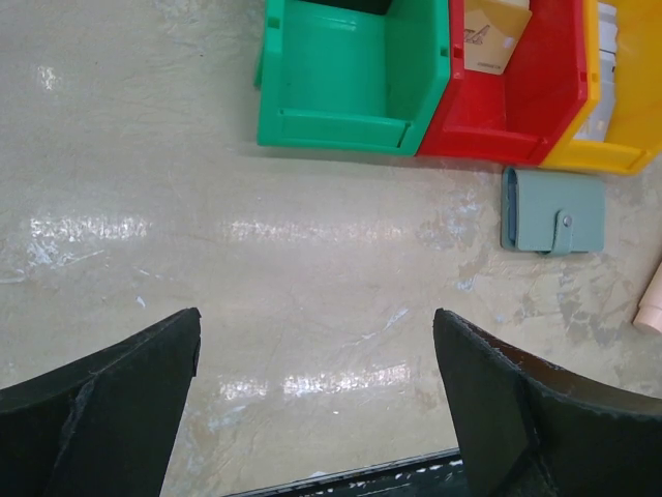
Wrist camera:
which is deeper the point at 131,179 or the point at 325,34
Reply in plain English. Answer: The point at 325,34 is further away.
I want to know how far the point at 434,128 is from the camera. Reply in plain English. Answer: 293 millimeters or so.
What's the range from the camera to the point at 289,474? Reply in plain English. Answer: Looks like 300 millimeters.
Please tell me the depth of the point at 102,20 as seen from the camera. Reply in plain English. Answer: Depth: 272 millimeters.
